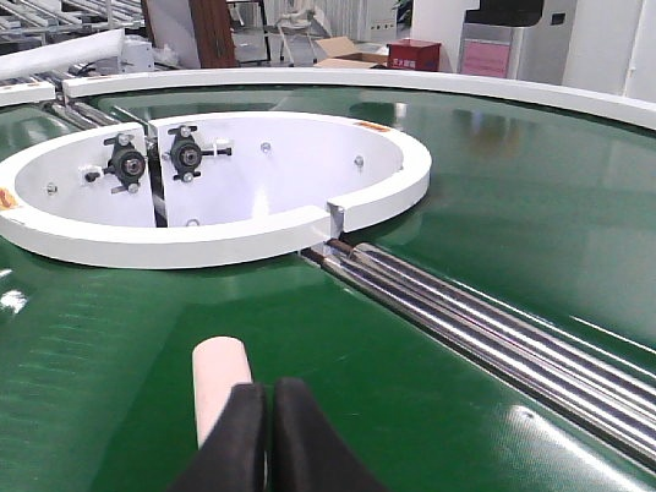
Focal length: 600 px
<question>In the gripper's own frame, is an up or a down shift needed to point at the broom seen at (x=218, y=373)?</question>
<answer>down</answer>
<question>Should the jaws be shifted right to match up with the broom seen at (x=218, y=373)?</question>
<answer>no</answer>
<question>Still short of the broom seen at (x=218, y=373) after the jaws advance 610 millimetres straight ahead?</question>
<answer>no</answer>
